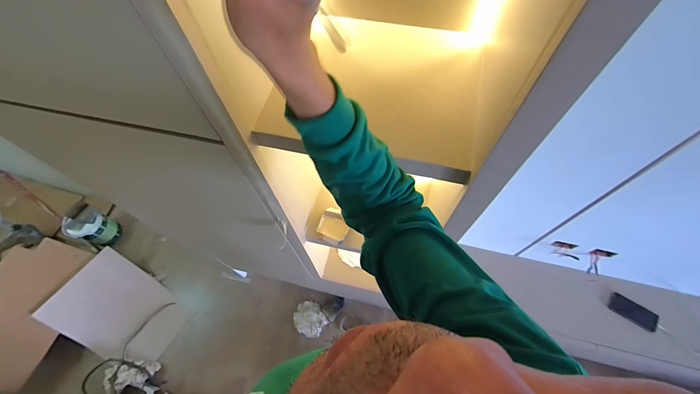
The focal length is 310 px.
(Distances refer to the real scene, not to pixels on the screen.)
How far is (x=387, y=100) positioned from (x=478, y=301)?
1.417ft

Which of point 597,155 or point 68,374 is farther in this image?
point 68,374

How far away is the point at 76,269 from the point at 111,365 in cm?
51.5

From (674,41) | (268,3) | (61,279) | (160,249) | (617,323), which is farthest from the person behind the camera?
(160,249)

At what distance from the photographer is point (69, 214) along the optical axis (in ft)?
5.782

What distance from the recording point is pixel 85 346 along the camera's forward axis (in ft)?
5.334

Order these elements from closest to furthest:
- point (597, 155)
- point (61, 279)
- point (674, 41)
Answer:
1. point (674, 41)
2. point (597, 155)
3. point (61, 279)

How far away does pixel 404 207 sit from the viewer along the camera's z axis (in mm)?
360

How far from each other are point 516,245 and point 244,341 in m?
1.448

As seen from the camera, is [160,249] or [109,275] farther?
[160,249]

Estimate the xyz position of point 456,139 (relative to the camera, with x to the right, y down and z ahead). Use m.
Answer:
(0.164, -0.089, 0.483)

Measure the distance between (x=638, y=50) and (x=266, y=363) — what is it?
1.868m

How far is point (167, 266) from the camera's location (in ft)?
5.985

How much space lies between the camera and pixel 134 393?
1519 mm

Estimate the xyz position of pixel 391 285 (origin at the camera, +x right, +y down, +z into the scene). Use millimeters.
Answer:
(48, 100, 356)

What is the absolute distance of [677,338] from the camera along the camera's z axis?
122.7cm

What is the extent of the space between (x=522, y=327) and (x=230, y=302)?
174.0 centimetres

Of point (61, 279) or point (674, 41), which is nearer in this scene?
point (674, 41)

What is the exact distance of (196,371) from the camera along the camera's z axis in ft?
5.310

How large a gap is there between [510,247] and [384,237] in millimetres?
1209

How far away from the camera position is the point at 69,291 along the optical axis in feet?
5.116

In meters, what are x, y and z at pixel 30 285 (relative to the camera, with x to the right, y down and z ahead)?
(-1.516, 0.422, 1.486)

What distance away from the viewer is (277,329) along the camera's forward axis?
67.18 inches
